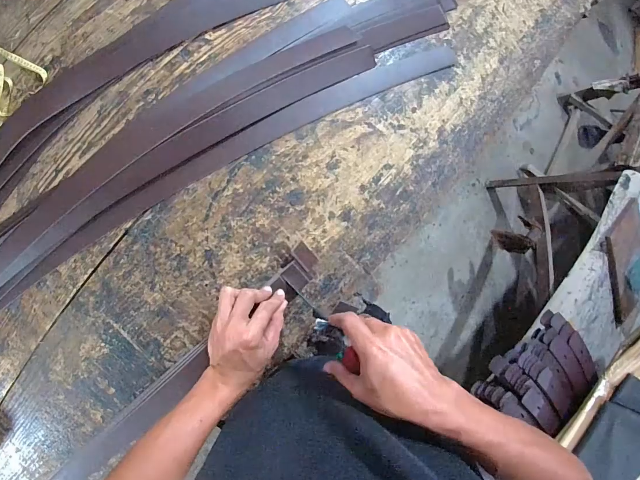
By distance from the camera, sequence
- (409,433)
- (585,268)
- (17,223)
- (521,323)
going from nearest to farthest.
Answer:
(409,433) < (17,223) < (585,268) < (521,323)

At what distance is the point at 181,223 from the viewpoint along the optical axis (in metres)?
0.436

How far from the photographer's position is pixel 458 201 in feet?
4.502

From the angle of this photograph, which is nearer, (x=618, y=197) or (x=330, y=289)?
(x=330, y=289)

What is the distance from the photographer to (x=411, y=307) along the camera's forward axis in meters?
1.361

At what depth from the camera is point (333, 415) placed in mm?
313

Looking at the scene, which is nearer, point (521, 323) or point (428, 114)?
point (428, 114)

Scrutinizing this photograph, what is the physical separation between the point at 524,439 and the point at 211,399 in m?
0.331

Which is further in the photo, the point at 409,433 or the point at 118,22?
the point at 118,22

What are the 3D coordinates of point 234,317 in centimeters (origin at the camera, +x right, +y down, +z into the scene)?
(-9.2, 8.4, 37.3)

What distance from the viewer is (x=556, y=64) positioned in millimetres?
1400

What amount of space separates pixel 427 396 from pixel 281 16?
49.9cm

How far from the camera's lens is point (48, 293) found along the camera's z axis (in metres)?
0.397

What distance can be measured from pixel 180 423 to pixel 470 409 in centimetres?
29.0

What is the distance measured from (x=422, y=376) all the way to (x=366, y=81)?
15.28 inches

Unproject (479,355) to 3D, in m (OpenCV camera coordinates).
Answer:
(0.722, 0.502, 1.421)

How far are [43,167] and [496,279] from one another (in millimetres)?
1570

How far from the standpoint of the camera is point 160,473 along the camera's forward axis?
281mm

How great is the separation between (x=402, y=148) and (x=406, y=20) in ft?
0.668

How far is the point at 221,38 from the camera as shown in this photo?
0.420m

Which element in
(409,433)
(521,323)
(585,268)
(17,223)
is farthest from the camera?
(521,323)

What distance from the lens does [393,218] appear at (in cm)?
49.3

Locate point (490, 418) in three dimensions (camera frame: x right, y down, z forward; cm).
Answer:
(16.0, 16.0, 27.0)
